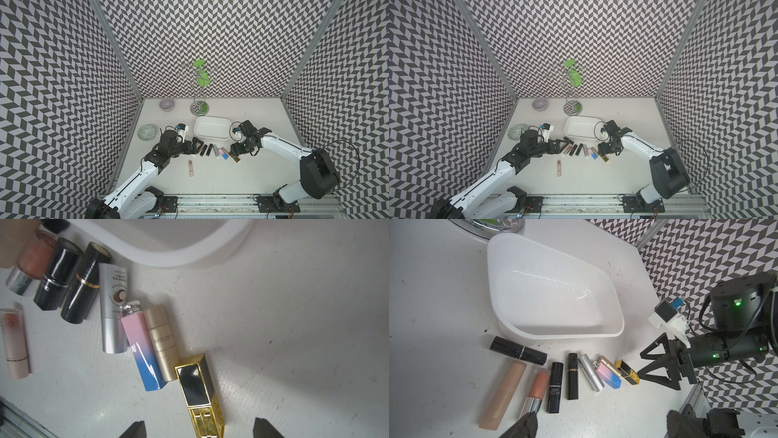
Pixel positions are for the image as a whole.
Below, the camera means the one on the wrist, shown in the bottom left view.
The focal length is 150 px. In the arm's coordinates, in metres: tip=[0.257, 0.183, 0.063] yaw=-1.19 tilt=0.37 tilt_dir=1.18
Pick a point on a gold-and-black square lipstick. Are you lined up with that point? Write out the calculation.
Gold-and-black square lipstick: pixel (199, 390)
Going straight down, the gripper lands at: (201, 395)
Error right in the picture ≈ -0.003 m
Error up in the picture ≈ 0.004 m
Picture right, in the arm's axes = (cos(yaw), sin(yaw)) = (cos(-1.19), sin(-1.19)) = (0.372, -0.928)
Picture up, in the arm's axes = (-sin(yaw), cos(yaw)) = (0.928, 0.372)
Move = error right × picture right + error up × picture up = -0.003 × (0.372, -0.928) + 0.004 × (0.928, 0.372) = (0.003, 0.004) m
Goal = tip + move = (0.257, 0.183) + (0.003, 0.004) = (0.260, 0.187) m
Length of the move = √(0.003² + 0.004²) = 0.005 m
Lined up (within 0.02 m)? 0.005 < 0.02, so yes
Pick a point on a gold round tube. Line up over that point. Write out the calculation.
Gold round tube: pixel (164, 343)
Going straight down, the gripper lands at: (201, 395)
Error right in the picture ≈ -0.036 m
Error up in the picture ≈ 0.040 m
Picture right, in the arm's axes = (cos(yaw), sin(yaw)) = (cos(-1.19), sin(-1.19)) = (0.372, -0.928)
Picture up, in the arm's axes = (-sin(yaw), cos(yaw)) = (0.928, 0.372)
Move = error right × picture right + error up × picture up = -0.036 × (0.372, -0.928) + 0.040 × (0.928, 0.372) = (0.024, 0.048) m
Goal = tip + move = (0.257, 0.183) + (0.024, 0.048) = (0.281, 0.231) m
Length of the move = √(0.024² + 0.048²) = 0.054 m
Lined up before the move (within 0.02 m)? 0.054 ≥ 0.02, so no
